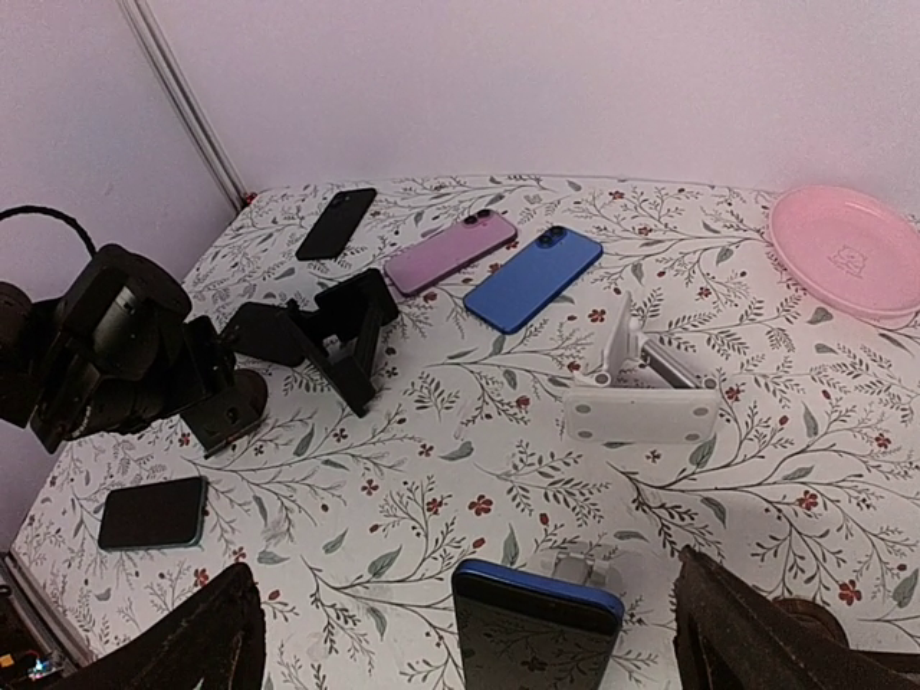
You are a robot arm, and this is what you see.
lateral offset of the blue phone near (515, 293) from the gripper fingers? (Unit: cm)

Right by 5.2 cm.

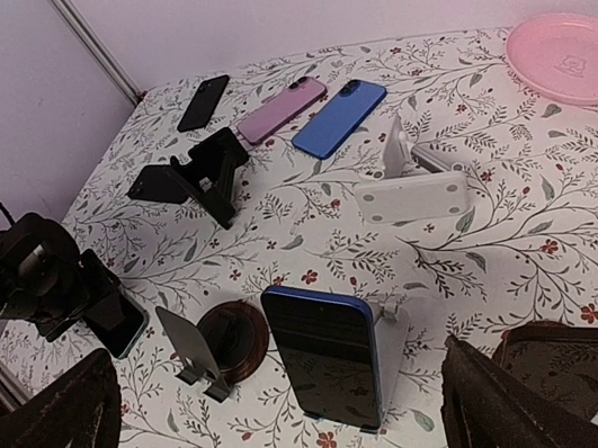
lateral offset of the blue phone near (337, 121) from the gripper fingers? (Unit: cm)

Right by 8.6 cm.

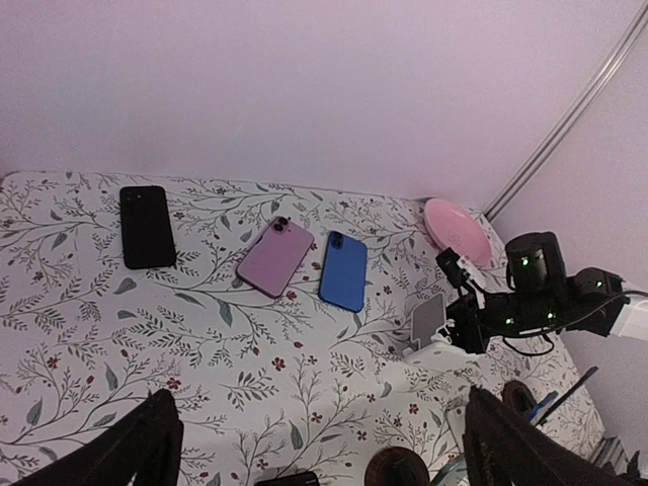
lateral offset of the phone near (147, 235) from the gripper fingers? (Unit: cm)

Left by 23.6 cm.

